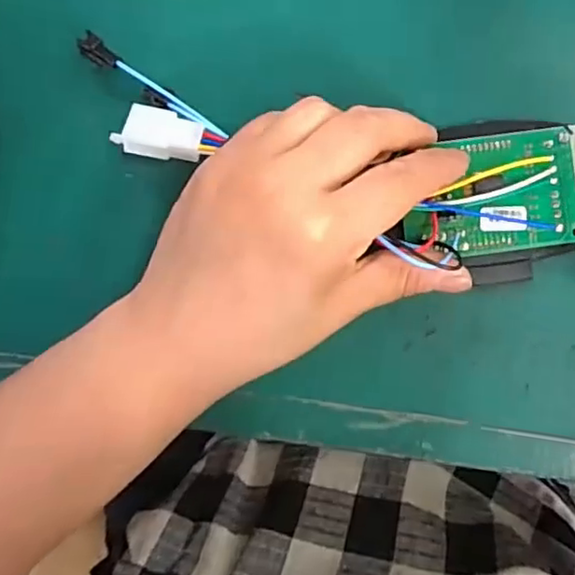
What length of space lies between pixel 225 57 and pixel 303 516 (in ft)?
0.855

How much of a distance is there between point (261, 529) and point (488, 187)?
239mm

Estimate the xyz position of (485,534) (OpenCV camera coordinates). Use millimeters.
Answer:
(115, 135, 360)

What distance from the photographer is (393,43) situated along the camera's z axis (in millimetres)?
269

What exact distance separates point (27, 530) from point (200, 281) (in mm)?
113

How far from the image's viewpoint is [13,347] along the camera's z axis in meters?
0.316

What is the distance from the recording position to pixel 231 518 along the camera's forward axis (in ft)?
1.308

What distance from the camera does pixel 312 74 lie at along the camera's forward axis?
0.903ft

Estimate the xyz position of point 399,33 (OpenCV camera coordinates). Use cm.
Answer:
(5.3, -11.8, 26.7)

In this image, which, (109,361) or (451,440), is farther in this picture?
(451,440)

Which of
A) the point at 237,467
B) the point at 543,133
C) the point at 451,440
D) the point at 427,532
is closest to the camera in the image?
the point at 543,133

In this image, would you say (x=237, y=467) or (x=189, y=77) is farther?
(x=237, y=467)

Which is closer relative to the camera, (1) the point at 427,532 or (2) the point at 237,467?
(1) the point at 427,532

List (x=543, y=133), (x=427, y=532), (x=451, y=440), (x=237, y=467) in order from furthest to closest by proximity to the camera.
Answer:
(x=237, y=467)
(x=427, y=532)
(x=451, y=440)
(x=543, y=133)

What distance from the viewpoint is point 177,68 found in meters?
0.267

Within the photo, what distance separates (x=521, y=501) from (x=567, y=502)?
0.108 feet

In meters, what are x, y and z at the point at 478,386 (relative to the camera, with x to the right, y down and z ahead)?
(0.088, 0.043, 0.278)

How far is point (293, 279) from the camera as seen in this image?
21.3 cm

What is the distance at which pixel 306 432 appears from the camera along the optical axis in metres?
0.286

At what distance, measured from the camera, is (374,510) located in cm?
38.0

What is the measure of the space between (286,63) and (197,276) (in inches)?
4.34

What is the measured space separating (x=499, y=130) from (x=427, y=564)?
24.1 cm

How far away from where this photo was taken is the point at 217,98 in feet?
0.895
